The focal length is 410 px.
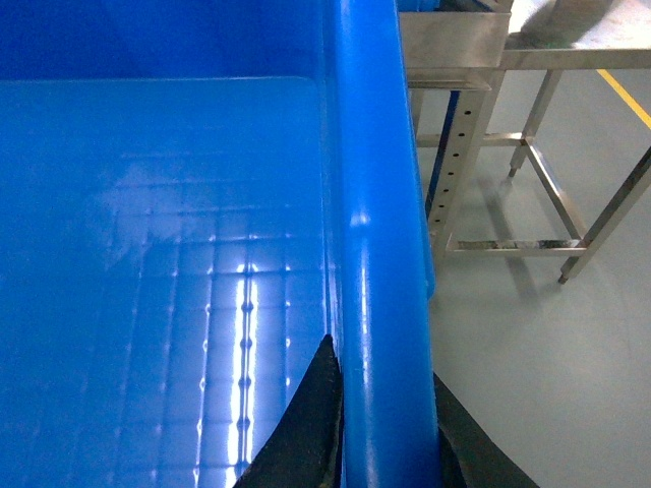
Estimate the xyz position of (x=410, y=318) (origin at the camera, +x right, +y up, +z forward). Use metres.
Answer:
(0.014, -0.012, 0.074)

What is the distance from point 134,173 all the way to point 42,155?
6.9cm

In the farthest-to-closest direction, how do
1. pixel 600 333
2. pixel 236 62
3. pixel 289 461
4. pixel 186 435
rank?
1. pixel 600 333
2. pixel 236 62
3. pixel 186 435
4. pixel 289 461

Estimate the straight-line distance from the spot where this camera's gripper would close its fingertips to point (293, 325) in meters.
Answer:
0.133

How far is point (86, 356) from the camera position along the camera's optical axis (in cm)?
22.3

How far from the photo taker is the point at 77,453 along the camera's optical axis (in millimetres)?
203

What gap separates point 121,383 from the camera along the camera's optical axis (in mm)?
217

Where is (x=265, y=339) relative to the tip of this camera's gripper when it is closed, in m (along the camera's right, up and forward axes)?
(-0.046, -0.025, 0.124)

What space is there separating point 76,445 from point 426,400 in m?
0.212

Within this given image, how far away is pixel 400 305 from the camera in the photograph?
0.075 meters

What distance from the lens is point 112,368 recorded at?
0.220 metres

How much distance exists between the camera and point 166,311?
0.228m

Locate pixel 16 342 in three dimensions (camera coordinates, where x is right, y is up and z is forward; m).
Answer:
(-0.176, -0.050, 0.228)

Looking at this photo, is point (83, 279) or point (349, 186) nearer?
point (349, 186)

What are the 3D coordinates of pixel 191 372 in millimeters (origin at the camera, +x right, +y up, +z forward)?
(-75, -64, 217)

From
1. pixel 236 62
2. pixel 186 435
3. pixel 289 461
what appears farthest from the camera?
pixel 236 62

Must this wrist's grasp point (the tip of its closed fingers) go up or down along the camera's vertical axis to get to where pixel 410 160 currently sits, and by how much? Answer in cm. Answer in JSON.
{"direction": "up", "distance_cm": 4.2}

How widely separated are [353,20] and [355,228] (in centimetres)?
5.5

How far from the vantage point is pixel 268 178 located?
26.1cm

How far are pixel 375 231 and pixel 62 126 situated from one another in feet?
0.951

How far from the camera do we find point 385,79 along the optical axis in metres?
0.090

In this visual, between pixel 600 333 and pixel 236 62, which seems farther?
pixel 600 333

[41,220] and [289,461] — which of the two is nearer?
[289,461]

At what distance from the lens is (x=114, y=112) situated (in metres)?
0.282

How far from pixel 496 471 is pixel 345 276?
0.041 metres

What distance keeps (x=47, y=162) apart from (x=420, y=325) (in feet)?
0.950

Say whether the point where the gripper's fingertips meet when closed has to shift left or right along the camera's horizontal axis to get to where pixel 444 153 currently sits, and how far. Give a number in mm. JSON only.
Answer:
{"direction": "right", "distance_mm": 203}
